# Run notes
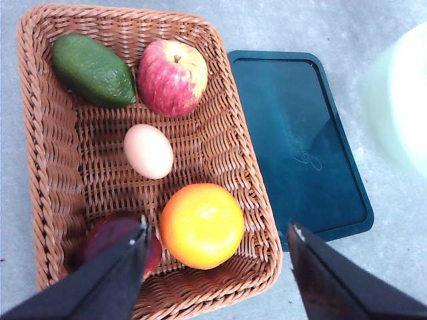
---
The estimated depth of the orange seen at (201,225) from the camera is 10.3 in.
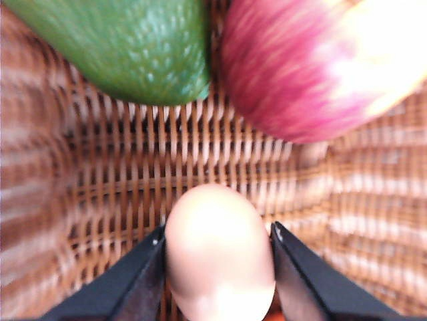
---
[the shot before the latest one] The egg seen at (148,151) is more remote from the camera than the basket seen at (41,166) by 1.9 in.
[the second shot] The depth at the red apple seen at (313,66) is 3.3 in.
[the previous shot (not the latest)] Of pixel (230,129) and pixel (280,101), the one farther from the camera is pixel (280,101).
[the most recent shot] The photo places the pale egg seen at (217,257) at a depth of 4.1 in.
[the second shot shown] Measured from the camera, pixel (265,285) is 4.3 in away.
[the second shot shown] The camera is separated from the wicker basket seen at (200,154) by 5.9 in.
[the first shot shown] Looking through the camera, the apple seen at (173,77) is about 11.3 in away.
